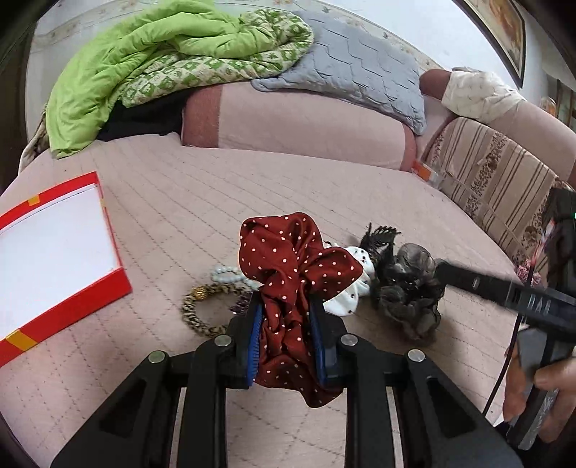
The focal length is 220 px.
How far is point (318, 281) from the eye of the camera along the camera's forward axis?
4.21 inches

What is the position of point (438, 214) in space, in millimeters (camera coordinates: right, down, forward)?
(391, -68, 472)

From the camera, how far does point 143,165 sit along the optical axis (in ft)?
1.164

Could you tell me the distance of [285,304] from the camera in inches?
3.86

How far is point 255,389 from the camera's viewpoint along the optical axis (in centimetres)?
13.4

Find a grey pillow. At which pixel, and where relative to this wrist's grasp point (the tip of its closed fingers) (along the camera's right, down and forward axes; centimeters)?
(359,71), offset (23.1, -57.0, 39.1)

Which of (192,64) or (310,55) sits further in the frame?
(310,55)

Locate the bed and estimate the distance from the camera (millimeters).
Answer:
(216, 194), 324 millimeters

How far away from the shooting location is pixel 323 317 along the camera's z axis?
3.53 inches

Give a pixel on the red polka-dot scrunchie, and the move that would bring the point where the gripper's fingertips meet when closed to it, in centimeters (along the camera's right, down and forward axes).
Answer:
[293, 265], offset (0.4, -2.3, -2.4)

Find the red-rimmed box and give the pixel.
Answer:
(53, 249)

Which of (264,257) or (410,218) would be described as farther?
(410,218)

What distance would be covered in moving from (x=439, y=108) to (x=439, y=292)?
885 millimetres

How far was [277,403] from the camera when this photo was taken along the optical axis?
5.07 inches

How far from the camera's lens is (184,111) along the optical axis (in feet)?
1.579

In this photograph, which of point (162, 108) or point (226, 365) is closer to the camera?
point (226, 365)

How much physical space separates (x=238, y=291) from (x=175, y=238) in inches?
4.05

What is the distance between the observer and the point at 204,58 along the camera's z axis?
405mm

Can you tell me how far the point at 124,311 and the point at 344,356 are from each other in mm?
184

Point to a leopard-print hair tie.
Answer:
(202,309)

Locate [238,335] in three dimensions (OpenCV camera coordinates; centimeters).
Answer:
(-1.8, 3.6, 7.8)

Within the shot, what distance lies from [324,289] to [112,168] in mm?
453

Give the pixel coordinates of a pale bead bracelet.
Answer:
(225, 273)
